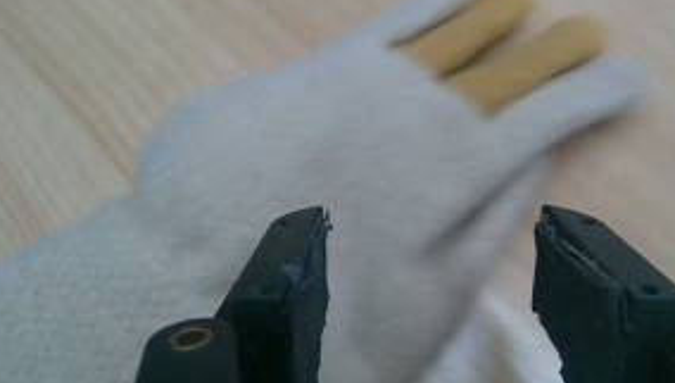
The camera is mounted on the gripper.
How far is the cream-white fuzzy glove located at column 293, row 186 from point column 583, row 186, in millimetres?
84 millimeters
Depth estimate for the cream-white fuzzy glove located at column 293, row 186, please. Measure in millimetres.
129 millimeters
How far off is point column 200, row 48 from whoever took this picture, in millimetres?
188 millimeters
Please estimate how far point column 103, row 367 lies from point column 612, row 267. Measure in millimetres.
106 millimeters
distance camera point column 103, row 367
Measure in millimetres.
117 millimeters
